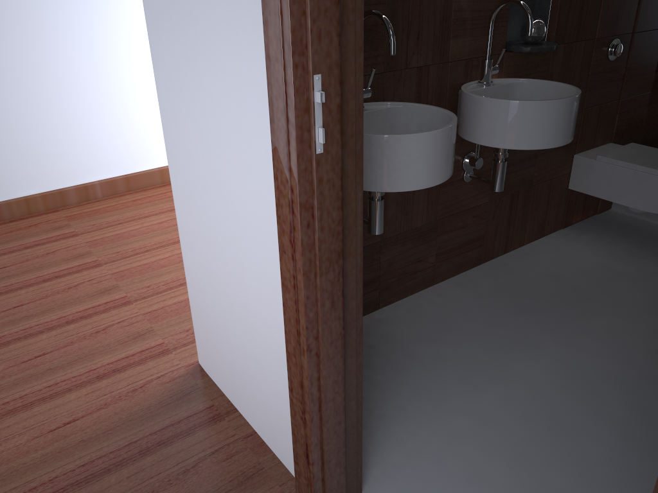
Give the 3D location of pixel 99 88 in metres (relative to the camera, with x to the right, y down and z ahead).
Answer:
(-1.35, -0.93, 3.36)

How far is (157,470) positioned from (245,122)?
104 centimetres

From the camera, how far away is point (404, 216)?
7.38 ft

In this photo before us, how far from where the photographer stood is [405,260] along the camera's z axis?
2343mm

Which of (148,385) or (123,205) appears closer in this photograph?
(148,385)

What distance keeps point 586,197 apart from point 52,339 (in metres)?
2.66

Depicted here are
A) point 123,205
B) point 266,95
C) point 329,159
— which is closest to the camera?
point 329,159

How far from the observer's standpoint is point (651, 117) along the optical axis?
3076 millimetres

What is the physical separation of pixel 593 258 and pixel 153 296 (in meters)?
2.05

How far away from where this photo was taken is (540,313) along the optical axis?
90.8 inches

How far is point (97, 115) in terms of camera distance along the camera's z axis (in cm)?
340

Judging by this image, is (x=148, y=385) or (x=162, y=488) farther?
(x=148, y=385)

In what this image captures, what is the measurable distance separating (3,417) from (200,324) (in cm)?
68

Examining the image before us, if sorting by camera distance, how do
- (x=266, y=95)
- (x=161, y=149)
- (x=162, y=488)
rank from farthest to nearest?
(x=161, y=149) > (x=162, y=488) > (x=266, y=95)

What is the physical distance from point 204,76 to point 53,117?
7.68ft

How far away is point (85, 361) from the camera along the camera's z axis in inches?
82.1

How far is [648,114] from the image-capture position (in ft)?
10.1

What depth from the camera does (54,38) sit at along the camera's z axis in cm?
313

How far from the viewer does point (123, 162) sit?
141 inches

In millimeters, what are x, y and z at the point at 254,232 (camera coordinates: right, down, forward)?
(-178, -33, 1356)

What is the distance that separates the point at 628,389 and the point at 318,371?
123cm

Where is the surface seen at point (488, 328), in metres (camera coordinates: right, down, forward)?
(0.62, 0.32, 2.22)

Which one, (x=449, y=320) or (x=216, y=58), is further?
(x=449, y=320)
